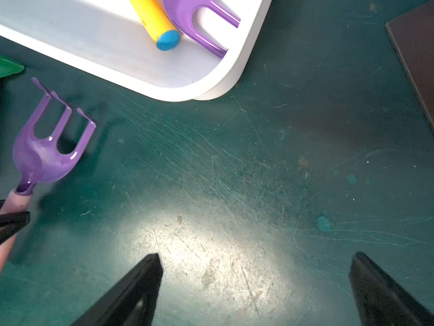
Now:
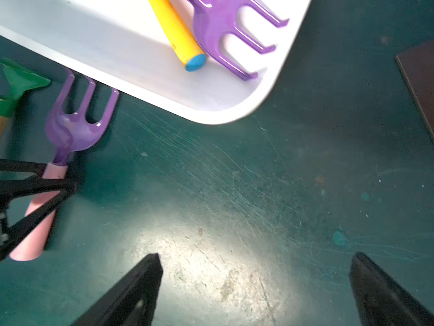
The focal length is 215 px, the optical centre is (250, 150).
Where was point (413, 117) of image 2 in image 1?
[404, 91]
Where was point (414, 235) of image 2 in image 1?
[405, 219]
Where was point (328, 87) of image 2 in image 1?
[311, 62]
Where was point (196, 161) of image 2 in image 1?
[174, 147]
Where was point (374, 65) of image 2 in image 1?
[361, 35]
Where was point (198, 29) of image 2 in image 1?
[169, 3]
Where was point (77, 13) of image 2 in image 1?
out of view
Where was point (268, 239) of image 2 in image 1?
[249, 226]
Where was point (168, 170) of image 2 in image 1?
[145, 157]
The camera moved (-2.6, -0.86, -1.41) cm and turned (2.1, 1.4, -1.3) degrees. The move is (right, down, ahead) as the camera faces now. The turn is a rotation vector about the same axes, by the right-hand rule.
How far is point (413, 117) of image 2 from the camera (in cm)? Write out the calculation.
Same point in image 1: (404, 91)
Lens distortion: small
With the camera's turn undone = (404, 91) rotated by (-2.1, -1.4, 1.3) degrees = (396, 104)
Shift in x = 396 - 413 = -17 px
Pixels from centre = 396 - 250 = 146 px
Depth = (focal length * move right - pixels from centre * move ahead) / shift = (215 * (-2.6) - 146 * (-1.41)) / (-17) = (-559 - (-205.86)) / (-17) = -353.14 / (-17) = 20.8 cm
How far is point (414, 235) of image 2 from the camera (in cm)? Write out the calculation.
Same point in image 1: (405, 219)
Lens distortion: small, but non-square pixels can throw off triangulation
Depth by eye ~ 20.5 cm
